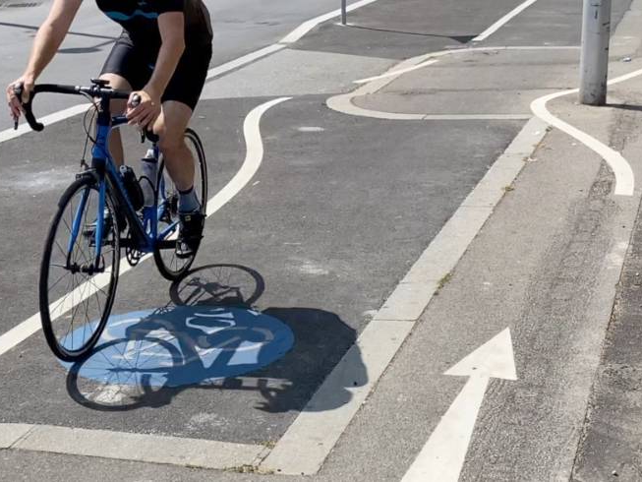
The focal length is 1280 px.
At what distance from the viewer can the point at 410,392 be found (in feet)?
15.6

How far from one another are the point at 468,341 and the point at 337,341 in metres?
0.54

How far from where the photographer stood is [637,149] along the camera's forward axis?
911 cm

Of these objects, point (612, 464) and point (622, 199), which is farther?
point (622, 199)

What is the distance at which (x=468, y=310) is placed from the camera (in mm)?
5663

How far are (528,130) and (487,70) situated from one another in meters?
4.21

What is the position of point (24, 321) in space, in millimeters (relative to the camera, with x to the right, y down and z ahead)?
(-1331, 360, 5764)

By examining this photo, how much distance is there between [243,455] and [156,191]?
1949mm

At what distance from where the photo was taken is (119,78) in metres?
5.40

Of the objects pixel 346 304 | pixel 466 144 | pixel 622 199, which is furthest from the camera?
pixel 466 144

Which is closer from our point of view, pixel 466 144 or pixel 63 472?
pixel 63 472

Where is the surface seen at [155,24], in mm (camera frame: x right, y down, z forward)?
(-694, -912, 5395)

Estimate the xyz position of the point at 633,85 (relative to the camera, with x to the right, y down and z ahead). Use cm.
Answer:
(303, -151, 1231)

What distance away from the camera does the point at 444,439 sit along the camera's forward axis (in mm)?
4355

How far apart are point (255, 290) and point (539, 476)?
2285 millimetres

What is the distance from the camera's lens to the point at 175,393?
481cm

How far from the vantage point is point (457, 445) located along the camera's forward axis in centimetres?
431

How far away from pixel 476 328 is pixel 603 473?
1.41 meters

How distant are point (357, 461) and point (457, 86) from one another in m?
8.86

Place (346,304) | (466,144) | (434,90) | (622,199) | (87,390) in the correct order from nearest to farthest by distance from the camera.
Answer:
(87,390) < (346,304) < (622,199) < (466,144) < (434,90)

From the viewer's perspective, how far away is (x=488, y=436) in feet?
14.4

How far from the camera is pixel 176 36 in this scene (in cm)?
513

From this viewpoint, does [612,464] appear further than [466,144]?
No
